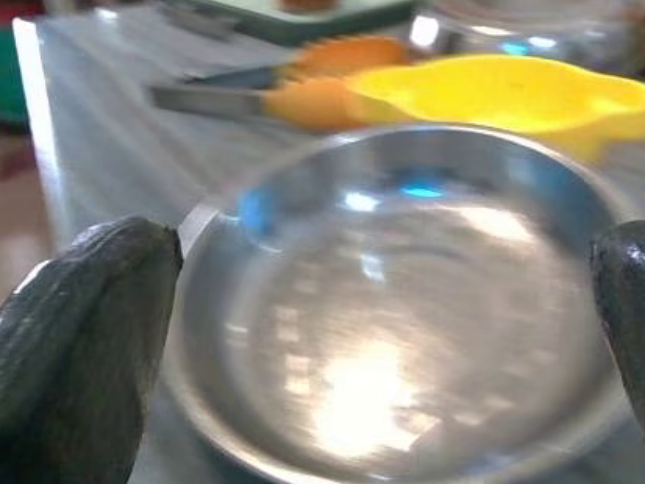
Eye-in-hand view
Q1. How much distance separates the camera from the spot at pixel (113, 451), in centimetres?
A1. 7.3

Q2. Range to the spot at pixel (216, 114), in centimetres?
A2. 44.9

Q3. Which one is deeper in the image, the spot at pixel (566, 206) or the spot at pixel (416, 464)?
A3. spot at pixel (566, 206)

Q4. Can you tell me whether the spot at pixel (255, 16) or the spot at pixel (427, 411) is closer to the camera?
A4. spot at pixel (427, 411)

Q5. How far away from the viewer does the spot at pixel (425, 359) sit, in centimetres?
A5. 22.8

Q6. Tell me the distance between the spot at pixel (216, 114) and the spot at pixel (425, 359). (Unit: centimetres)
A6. 28.3

